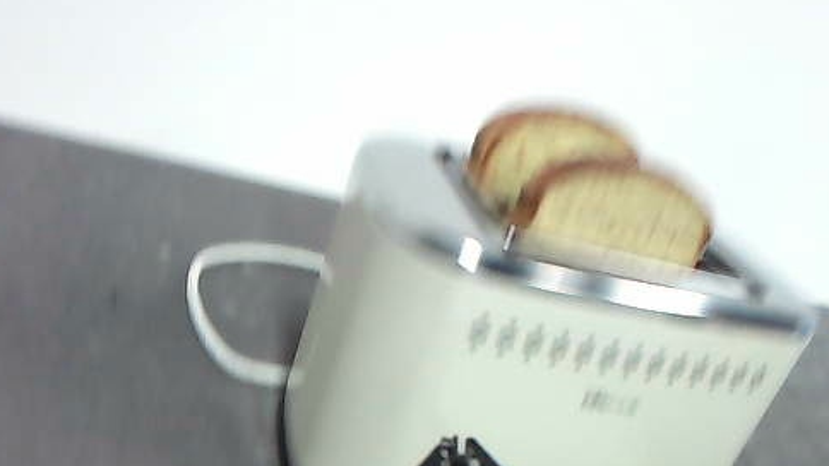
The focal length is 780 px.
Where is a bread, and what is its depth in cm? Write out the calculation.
Location: (519, 143)
Edges: (469, 177), (605, 123)
Size in pixels = sqrt((605 - 469)**2 + (177 - 123)**2) = 146 px
Real size ~ 7.6 cm
Distance = focal length * real size / size in pixels = 780 * 7.6 / 146 = 40.6 cm
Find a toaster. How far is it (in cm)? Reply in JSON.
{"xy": [619, 379], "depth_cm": 37.5}
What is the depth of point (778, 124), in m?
0.917
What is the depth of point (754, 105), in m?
0.895
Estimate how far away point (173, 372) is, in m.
0.489
